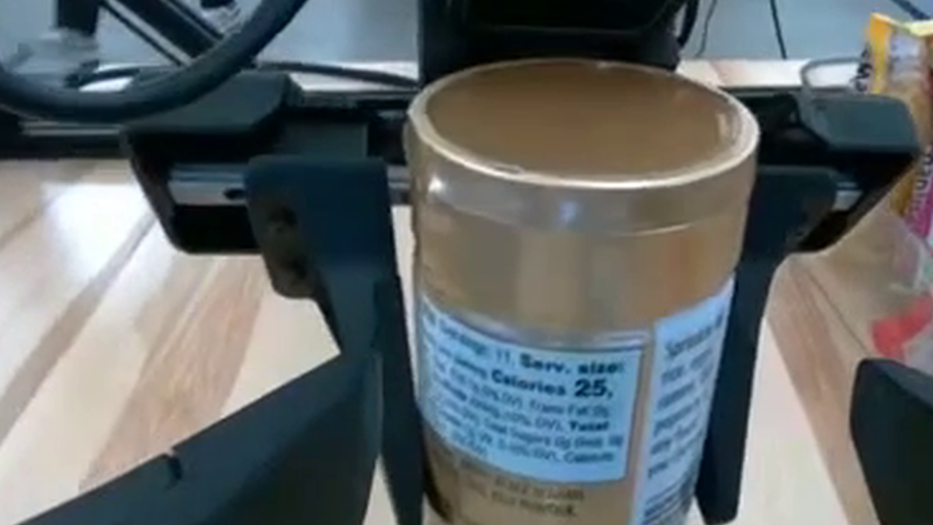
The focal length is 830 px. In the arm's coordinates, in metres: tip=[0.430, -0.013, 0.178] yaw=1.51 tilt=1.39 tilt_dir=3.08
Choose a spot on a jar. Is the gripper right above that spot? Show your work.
Jar: pixel (579, 336)
Where the gripper would land: below the picture
Offset right in the picture ≈ -0.006 m
Offset up in the picture ≈ 0.021 m
Picture right, in the arm's axes = (cos(yaw), sin(yaw)) = (cos(1.51), sin(1.51)) = (0.061, 0.998)
Picture up, in the arm's axes = (-sin(yaw), cos(yaw)) = (-0.998, 0.061)
Move = offset right × picture right + offset up × picture up = -0.006 × (0.061, 0.998) + 0.021 × (-0.998, 0.061) = (-0.021, -0.005) m
New position = tip + move = (0.430, -0.013) + (-0.021, -0.005) = (0.409, -0.018) m
Distance to move = √((-0.021)² + (-0.005)²) = 0.022 m
Lined up (within 0.02 m)? 0.022 ≥ 0.02, so no
